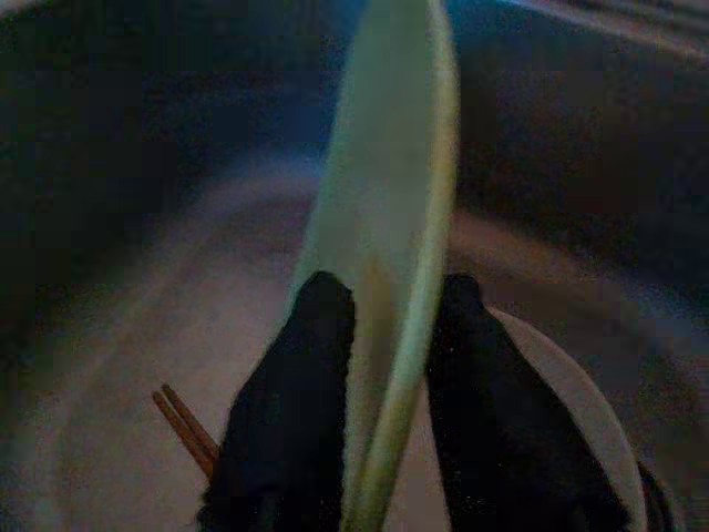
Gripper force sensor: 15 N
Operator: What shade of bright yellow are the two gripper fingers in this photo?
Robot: The gripper fingers are black, not bright yellow.
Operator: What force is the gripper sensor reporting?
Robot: The gripper force sensor reports 15 N.
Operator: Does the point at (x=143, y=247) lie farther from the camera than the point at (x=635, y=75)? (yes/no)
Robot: Yes.
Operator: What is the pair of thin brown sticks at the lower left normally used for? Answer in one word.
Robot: Eating
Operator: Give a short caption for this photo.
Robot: Gripper holding a dish over a sink
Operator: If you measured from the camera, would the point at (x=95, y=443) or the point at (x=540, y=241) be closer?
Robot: The point at (x=95, y=443) is closer to the camera.
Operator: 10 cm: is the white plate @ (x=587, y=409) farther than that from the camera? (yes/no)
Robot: Yes.
